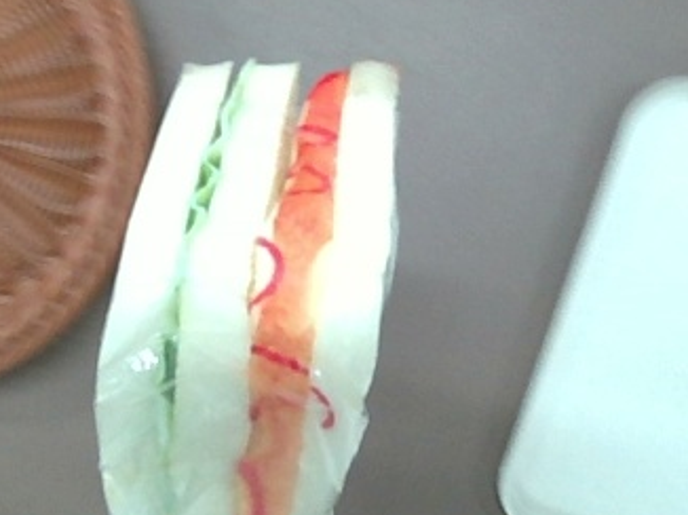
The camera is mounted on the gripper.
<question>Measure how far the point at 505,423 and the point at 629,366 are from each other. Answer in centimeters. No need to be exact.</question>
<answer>Just about 8 cm.</answer>
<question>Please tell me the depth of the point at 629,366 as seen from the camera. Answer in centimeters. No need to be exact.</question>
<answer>Approximately 46 cm.</answer>
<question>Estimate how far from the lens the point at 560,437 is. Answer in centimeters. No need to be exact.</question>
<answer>It's roughly 47 cm from the lens.</answer>
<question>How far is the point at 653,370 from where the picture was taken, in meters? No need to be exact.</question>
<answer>About 0.46 m.</answer>
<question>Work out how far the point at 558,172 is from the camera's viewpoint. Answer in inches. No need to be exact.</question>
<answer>18 in from the camera.</answer>
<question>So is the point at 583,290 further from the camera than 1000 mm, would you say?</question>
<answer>no</answer>
